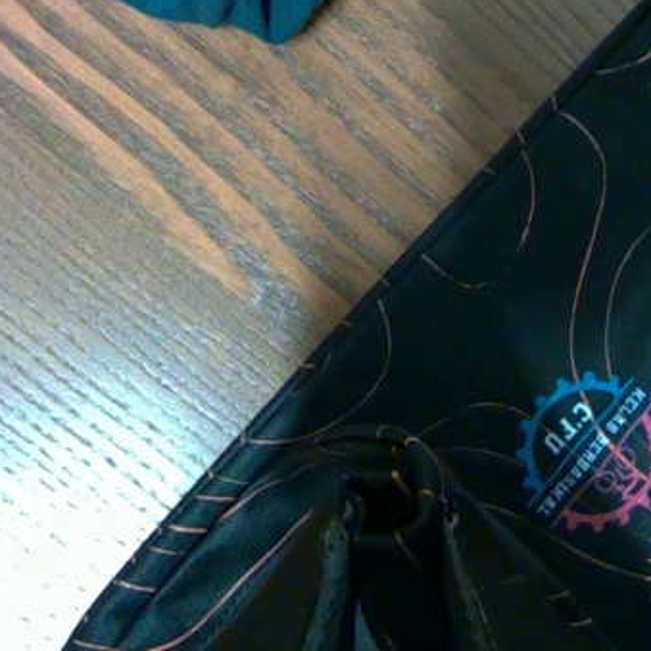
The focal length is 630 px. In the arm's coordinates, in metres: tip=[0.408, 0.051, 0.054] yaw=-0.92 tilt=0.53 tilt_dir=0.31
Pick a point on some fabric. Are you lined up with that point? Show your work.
Fabric: pixel (632, 438)
Going straight down, the gripper lands at: (347, 452)
Error right in the picture ≈ 0.078 m
Error up in the picture ≈ 0.002 m
Picture right, in the arm's axes = (cos(yaw), sin(yaw)) = (cos(-0.92), sin(-0.92)) = (0.606, -0.796)
Picture up, in the arm's axes = (-sin(yaw), cos(yaw)) = (0.796, 0.606)
Move = error right × picture right + error up × picture up = 0.078 × (0.606, -0.796) + 0.002 × (0.796, 0.606) = (0.049, -0.061) m
New position = tip + move = (0.408, 0.051) + (0.049, -0.061) = (0.457, -0.010) m
Length of the move = √(0.049² + (-0.061)²) = 0.078 m
Lined up (within 0.02 m)? 0.078 ≥ 0.02, so no
